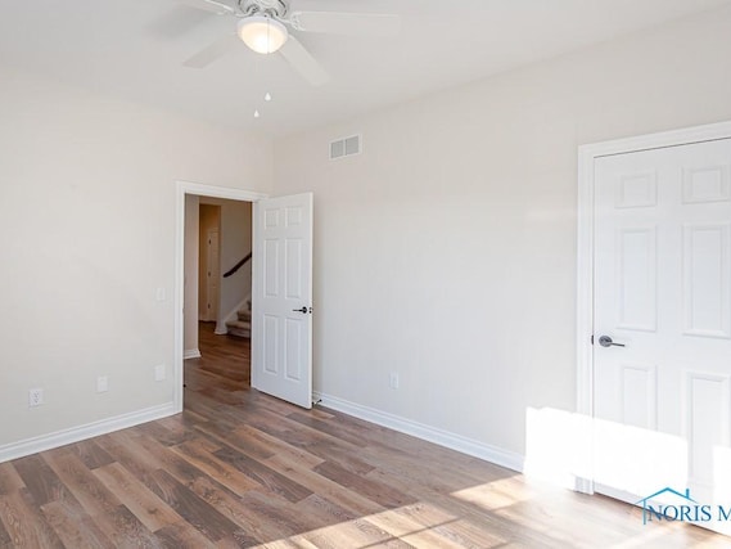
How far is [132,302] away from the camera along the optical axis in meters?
3.62

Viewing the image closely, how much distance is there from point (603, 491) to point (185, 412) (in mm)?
3419

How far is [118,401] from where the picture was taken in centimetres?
354

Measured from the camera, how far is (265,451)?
3.09 metres

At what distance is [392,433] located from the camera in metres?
3.44

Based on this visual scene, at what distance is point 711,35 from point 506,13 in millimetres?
1066

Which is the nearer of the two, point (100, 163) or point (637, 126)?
point (637, 126)

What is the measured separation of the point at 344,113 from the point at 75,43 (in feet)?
6.57

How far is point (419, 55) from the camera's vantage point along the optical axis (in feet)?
8.86

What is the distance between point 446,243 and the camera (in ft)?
10.6

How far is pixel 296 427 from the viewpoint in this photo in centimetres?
356

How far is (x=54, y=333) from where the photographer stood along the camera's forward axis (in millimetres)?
3180

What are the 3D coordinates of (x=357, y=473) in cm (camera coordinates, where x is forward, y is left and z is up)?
(277, 5, -133)

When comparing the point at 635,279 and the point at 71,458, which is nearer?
the point at 635,279

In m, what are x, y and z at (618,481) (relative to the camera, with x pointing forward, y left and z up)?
(2.45, -1.50, -1.23)

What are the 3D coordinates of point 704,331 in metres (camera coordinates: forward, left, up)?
(2.20, -1.81, -0.30)

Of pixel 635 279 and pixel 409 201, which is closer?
pixel 635 279

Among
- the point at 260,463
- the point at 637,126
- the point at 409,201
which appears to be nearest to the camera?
the point at 637,126

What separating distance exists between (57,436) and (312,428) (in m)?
1.94

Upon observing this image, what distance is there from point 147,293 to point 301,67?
2.52 metres

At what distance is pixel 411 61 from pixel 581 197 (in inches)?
55.6

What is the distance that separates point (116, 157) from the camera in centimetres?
349

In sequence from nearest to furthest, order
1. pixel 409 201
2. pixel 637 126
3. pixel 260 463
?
pixel 637 126 < pixel 260 463 < pixel 409 201
